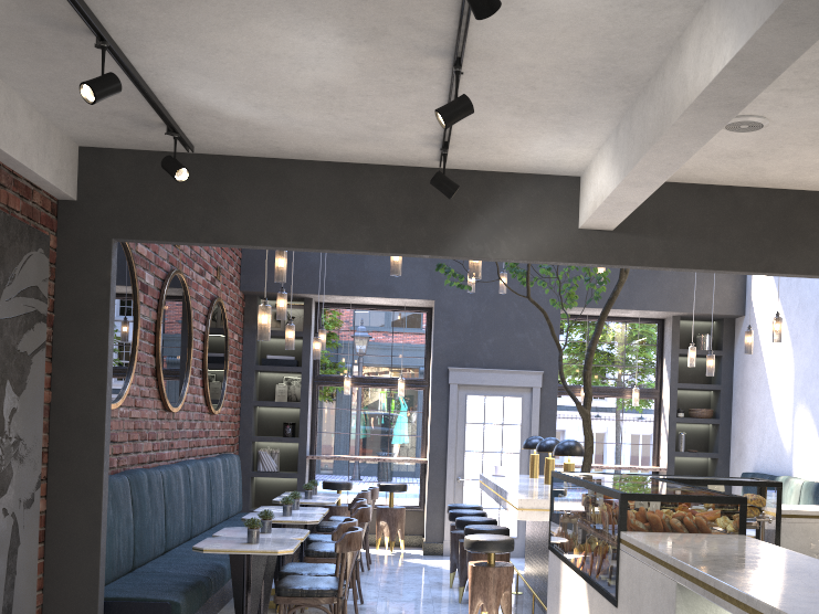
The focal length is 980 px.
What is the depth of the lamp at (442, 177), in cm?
508.5
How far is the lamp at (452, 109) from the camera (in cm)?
389.3
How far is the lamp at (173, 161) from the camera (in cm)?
496.6
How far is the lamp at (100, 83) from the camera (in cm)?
377.2
